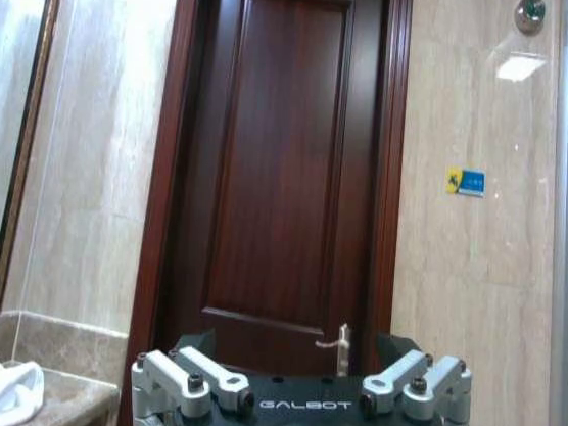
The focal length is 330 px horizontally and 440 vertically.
Input: What's the distance from my viewpoint to the spot at pixel (468, 232)?
(a) 494mm
(b) 1073mm
Output: b
Input: How far does the spot at pixel (5, 48) lie from the point of view of this shot?
(a) 1206mm
(b) 2078mm
(c) 3580mm
(d) 700mm
Output: a
Input: Are the camera and the spot at pixel (530, 275) more than 400mm apart?
(a) Yes
(b) No
Output: a
Input: Is it more than 2000mm from the camera to the spot at pixel (411, 275)?
(a) Yes
(b) No
Output: b
Input: what is distance of the spot at pixel (175, 240) to the camera
(a) 5416mm
(b) 1173mm
(c) 2521mm
(d) 11636mm
Output: b
Input: I want to know how far the spot at pixel (198, 289) is from the camera.
(a) 3529mm
(b) 1177mm
(c) 2038mm
(d) 680mm
Output: b
Input: Tell me how far into the scene the spot at pixel (514, 0) sits, measured from the camera.
(a) 819mm
(b) 1166mm
(c) 1659mm
Output: b
